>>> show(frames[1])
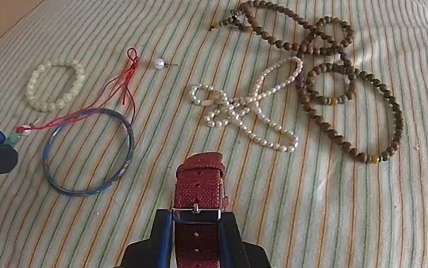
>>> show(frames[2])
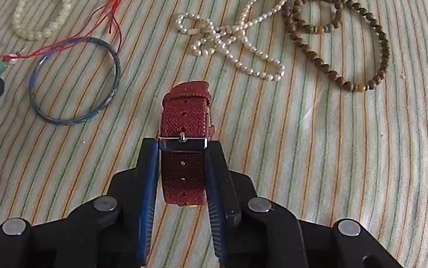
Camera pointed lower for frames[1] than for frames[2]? no
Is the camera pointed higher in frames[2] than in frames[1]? no
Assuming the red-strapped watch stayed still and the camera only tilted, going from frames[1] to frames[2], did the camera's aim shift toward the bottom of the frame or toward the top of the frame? toward the bottom of the frame
